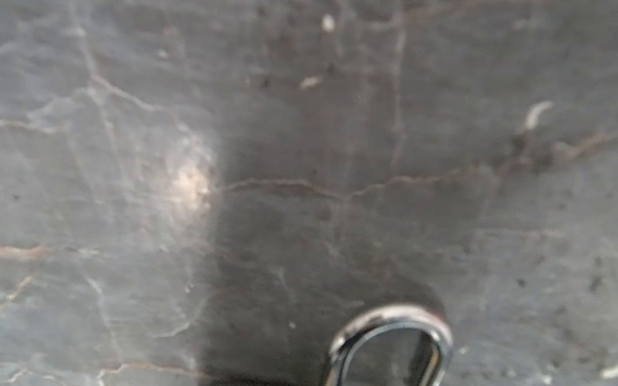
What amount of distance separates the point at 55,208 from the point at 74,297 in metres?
0.021

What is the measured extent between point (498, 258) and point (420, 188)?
2.1 cm

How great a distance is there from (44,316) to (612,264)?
0.383ft

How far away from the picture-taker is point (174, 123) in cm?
6.0

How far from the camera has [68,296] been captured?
76 mm

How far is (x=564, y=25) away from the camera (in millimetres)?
53

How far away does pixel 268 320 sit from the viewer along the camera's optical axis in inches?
3.03

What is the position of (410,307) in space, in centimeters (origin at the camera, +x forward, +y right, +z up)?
(7.4, 2.0, -2.2)

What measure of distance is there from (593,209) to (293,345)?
0.200 ft

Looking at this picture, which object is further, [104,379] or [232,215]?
[104,379]

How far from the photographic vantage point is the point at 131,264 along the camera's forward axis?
0.236 ft

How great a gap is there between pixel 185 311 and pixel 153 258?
0.045 ft

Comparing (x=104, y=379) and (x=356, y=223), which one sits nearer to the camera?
(x=356, y=223)

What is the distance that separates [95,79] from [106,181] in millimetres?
17

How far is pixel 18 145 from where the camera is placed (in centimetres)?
6.2

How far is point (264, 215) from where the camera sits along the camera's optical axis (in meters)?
0.066

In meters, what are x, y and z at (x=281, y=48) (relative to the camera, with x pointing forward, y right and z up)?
(0.055, -0.004, 0.019)

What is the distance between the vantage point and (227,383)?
86mm

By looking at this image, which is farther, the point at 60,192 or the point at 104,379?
the point at 104,379

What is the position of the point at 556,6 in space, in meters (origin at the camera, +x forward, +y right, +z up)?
(0.052, 0.032, 0.022)

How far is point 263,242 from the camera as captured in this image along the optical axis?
6.9 cm
